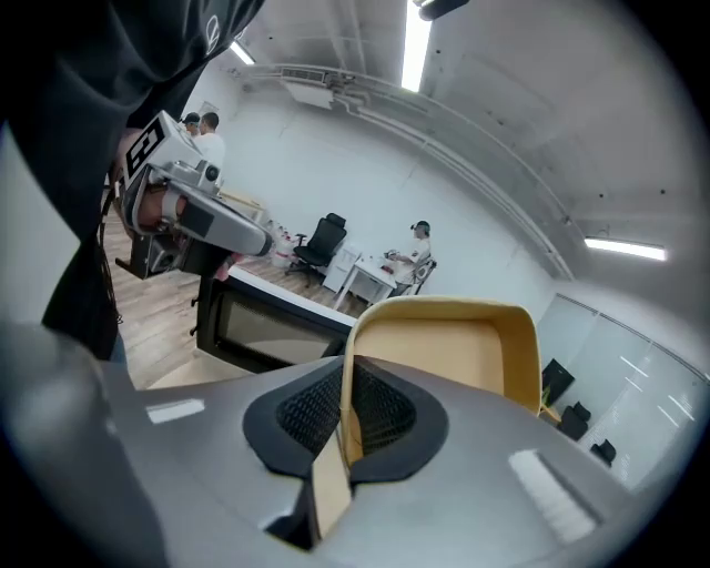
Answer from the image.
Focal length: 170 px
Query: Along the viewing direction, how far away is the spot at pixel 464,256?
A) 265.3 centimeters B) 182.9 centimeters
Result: A
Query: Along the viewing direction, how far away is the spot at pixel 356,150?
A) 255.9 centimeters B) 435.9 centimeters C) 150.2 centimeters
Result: A
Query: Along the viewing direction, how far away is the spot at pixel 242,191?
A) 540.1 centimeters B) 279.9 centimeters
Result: B
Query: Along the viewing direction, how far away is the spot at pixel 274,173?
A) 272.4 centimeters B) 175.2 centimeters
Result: A
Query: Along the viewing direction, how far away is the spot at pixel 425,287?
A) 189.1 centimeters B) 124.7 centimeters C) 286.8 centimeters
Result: C
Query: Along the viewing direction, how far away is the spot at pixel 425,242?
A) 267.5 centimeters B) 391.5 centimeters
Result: A
